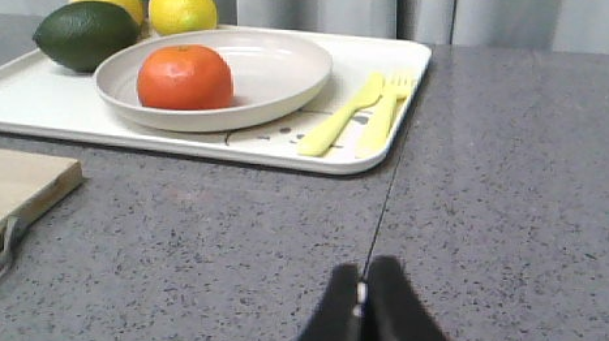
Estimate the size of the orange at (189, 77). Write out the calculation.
Actual size ≈ 6.9 cm
Edge pixels: (137, 77), (231, 77)
Size in pixels = 231 - 137 = 94 px
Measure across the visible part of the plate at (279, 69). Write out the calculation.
Actual size ≈ 19.1 cm
Edge pixels: (94, 81), (326, 81)
Size in pixels = 326 - 94 = 232 px
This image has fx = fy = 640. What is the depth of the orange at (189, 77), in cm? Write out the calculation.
Distance = focal length · actual size / size in pixels = 640 · 6.9 / 94 = 47.0 cm
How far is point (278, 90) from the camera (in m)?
0.582
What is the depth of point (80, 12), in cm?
58.7
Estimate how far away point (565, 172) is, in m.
0.459
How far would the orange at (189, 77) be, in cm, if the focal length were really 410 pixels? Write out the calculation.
Distance = focal length · actual size / size in pixels = 410 · 6.9 / 94 = 30.1 cm
